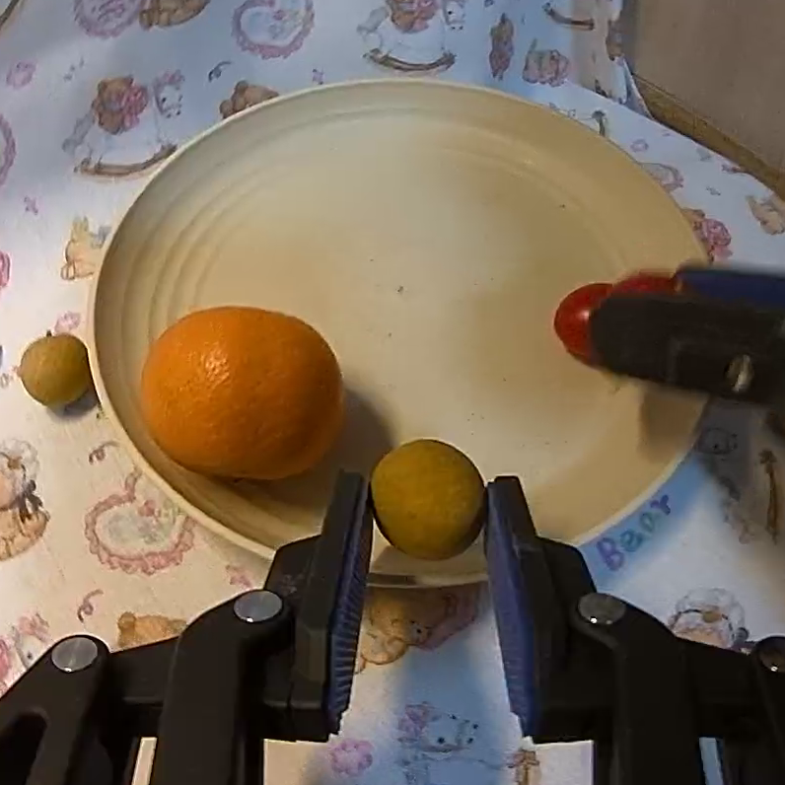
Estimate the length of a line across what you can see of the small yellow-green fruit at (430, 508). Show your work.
Physical size ≈ 2.4 cm
Edge pixels: (421, 439), (438, 561)
Apparent size = √((438 - 421)² + (561 - 439)²) = 123 px
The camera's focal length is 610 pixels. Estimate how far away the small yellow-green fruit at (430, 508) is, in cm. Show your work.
Depth = focal length × physical size / apparent size = 610 × 2.4 / 123 = 11.9 cm
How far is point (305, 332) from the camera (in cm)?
13.8
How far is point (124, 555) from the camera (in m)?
0.146
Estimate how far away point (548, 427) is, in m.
0.173
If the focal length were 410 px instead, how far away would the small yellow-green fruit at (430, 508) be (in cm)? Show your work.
Depth = focal length × physical size / apparent size = 410 × 2.4 / 123 = 8.0 cm
